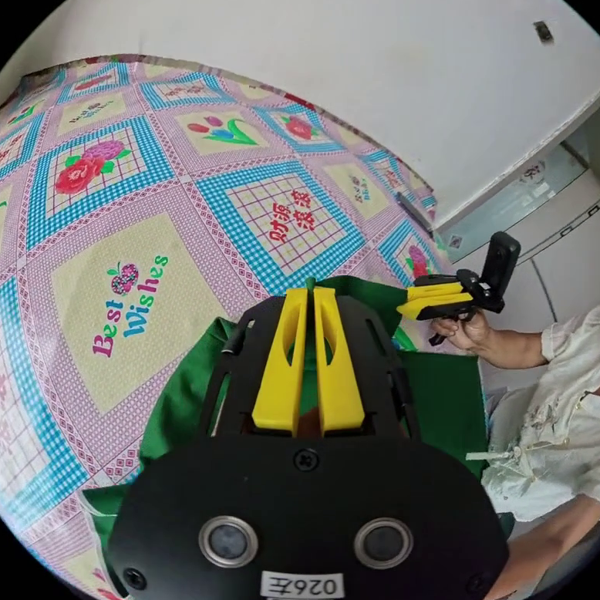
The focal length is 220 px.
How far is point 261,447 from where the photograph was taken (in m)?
0.051

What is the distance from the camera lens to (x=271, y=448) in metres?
0.051

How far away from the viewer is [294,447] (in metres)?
0.051

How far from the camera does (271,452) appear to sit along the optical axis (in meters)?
0.050
